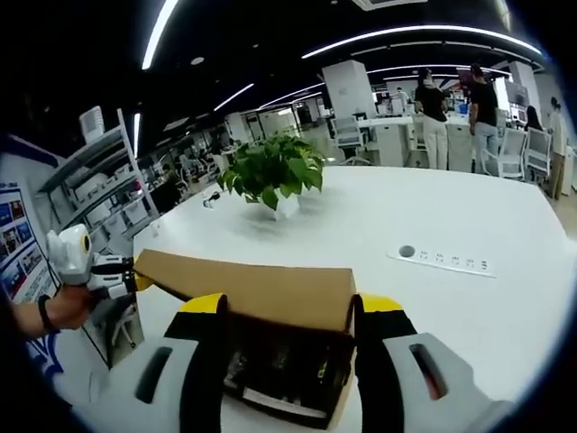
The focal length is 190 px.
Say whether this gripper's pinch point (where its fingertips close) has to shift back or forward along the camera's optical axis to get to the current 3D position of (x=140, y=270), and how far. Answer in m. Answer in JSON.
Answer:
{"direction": "forward", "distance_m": 0.066}

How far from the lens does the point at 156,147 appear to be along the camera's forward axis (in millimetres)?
4685

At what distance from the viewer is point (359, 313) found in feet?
0.271

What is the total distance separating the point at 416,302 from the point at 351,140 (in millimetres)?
3110

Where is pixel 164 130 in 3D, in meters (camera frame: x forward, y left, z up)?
(4.668, 3.964, 2.624)

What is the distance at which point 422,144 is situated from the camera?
6.760 feet

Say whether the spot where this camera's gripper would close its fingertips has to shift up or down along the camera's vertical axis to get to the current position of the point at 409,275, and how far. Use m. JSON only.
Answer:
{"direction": "down", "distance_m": 0.075}

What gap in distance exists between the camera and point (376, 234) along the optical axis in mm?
469

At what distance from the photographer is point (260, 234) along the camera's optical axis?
2.129ft

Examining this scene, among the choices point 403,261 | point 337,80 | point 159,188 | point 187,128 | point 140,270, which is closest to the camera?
point 140,270

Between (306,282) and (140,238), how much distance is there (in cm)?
146.5

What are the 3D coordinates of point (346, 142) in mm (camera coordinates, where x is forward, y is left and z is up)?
(2981, -974, 1207)

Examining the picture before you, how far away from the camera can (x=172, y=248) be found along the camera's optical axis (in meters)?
0.763

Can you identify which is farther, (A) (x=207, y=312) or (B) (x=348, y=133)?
(B) (x=348, y=133)

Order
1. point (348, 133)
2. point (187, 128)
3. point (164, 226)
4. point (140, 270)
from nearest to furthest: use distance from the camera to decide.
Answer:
point (140, 270) → point (164, 226) → point (348, 133) → point (187, 128)

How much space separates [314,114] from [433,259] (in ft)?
19.842

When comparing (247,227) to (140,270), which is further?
(247,227)

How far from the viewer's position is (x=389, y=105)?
3.936 metres

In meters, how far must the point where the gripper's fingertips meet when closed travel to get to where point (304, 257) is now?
0.363

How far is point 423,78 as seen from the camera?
1.446m

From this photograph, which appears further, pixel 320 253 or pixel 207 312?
pixel 320 253

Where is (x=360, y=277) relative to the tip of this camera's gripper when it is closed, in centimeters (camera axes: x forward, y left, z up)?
(24.4, -14.0, -8.3)

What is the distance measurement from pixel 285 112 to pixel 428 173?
233.61 inches

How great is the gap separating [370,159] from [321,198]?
115.48 inches

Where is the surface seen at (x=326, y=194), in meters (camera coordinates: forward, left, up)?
(0.776, -0.155, 0.077)

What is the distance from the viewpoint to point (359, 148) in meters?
3.112

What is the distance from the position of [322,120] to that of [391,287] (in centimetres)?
597.3
